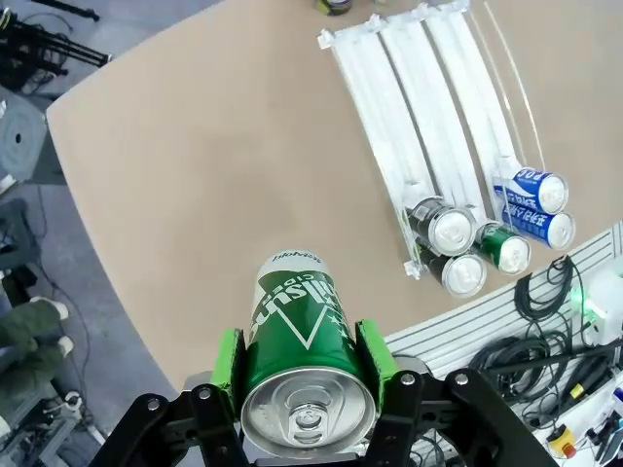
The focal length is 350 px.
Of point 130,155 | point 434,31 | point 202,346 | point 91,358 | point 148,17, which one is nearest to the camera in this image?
point 434,31

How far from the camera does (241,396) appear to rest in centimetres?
12.7

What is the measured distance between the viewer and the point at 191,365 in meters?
0.58

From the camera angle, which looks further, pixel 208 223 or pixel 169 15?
pixel 169 15

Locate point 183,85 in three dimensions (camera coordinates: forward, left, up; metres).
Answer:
(0.467, 0.187, 0.226)

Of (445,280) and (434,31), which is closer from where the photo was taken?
(445,280)

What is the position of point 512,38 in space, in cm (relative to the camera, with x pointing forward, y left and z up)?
(44.4, -33.3, 32.7)

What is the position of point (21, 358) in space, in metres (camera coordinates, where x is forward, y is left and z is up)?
(1.239, 1.417, -0.597)

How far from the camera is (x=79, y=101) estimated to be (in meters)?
0.47

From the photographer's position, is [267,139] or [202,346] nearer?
[267,139]

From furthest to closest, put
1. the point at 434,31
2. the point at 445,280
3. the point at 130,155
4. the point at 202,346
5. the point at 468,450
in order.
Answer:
the point at 202,346 → the point at 130,155 → the point at 434,31 → the point at 445,280 → the point at 468,450

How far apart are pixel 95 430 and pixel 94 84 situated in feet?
7.21

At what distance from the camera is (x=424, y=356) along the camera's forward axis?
2.428 ft

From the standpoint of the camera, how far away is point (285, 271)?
0.20m

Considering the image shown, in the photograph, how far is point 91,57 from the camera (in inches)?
42.90

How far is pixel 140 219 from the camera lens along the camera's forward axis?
0.52m

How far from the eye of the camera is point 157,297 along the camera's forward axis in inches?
21.68

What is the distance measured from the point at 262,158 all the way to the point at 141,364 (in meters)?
1.56

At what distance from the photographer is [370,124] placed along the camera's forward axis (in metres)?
0.48

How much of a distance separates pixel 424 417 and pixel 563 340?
916 millimetres

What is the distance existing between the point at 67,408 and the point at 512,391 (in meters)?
2.24

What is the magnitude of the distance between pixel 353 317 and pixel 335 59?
1.302ft

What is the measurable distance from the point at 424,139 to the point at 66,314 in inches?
73.76
